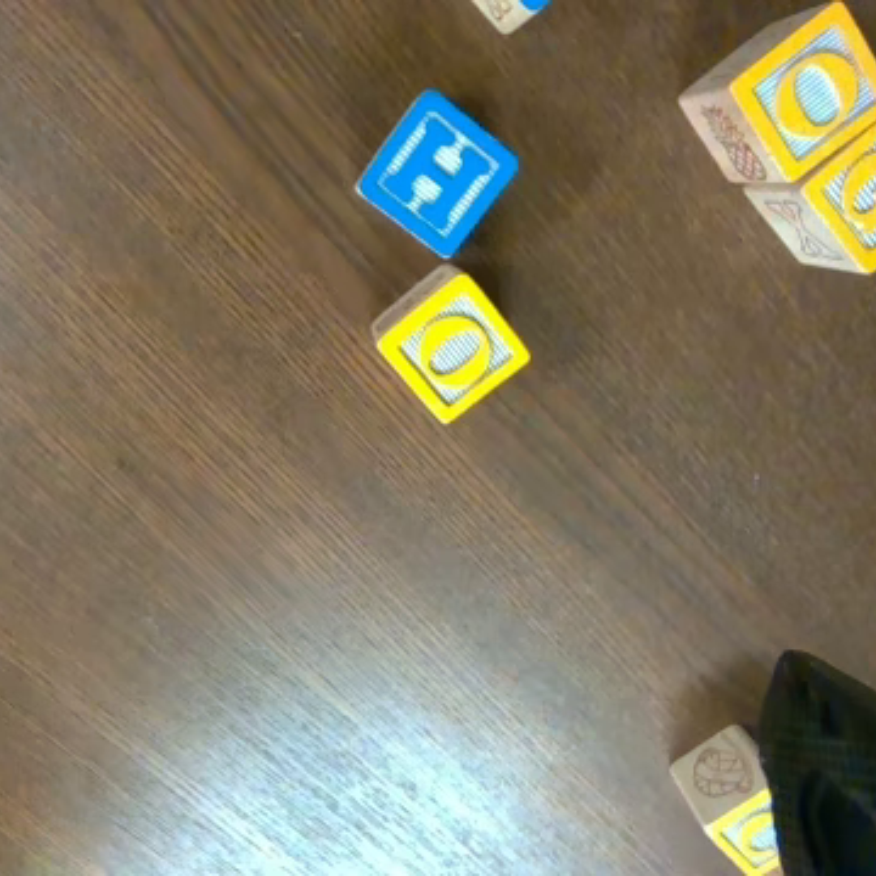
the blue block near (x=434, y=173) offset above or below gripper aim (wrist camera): Up by 4.5 cm
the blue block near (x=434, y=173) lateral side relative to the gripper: Right
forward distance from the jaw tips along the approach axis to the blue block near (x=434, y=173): 13.4 cm
